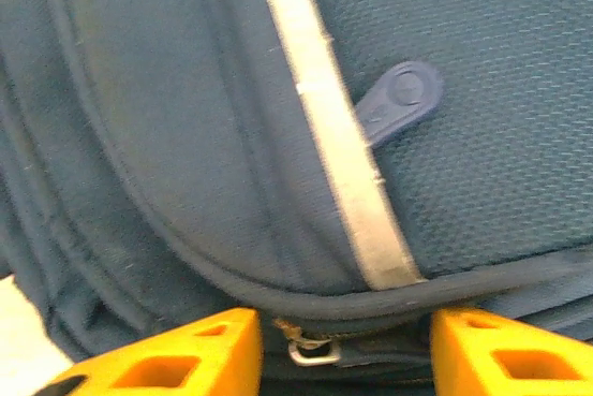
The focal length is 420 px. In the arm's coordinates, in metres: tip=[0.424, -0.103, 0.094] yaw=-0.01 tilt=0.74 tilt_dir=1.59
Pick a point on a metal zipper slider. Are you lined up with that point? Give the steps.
Metal zipper slider: at (313, 351)
Spot straight below the gripper: (342, 323)
Offset right in the picture ≈ -0.007 m
Offset up in the picture ≈ -0.006 m
Picture right, in the arm's axes = (cos(yaw), sin(yaw)) = (cos(-0.01), sin(-0.01)) = (1.000, -0.010)
Picture up, in the arm's axes = (-sin(yaw), cos(yaw)) = (0.010, 1.000)
Move = offset right × picture right + offset up × picture up = -0.007 × (1.000, -0.010) + (-0.006) × (0.010, 1.000) = (-0.007, -0.006) m
Goal = tip + move = (0.424, -0.103) + (-0.007, -0.006) = (0.417, -0.109) m
Length of the move = √((-0.007)² + (-0.006)²) = 0.009 m
Lined up (within 0.02 m)? 0.009 < 0.02, so yes
